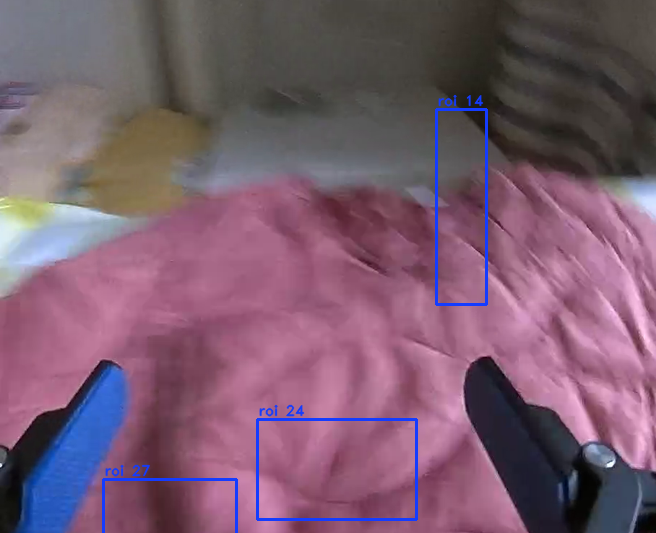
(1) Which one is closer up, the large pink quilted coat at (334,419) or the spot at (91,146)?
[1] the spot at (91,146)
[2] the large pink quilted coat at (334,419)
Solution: 2
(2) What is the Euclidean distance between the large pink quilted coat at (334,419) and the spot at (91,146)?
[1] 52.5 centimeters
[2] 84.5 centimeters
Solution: 2
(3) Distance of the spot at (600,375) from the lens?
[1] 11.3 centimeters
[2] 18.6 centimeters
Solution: 2
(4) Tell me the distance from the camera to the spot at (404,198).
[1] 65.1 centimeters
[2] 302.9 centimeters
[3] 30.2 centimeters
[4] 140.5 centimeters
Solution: 3
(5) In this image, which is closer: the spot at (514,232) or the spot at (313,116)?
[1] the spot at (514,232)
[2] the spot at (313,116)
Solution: 1
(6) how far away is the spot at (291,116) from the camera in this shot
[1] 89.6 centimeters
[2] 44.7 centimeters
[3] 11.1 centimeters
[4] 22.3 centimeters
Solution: 1
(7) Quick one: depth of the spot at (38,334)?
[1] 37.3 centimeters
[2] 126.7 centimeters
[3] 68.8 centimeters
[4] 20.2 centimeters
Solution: 4
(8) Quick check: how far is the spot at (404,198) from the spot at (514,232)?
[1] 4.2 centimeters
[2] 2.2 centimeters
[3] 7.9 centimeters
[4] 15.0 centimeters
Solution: 3
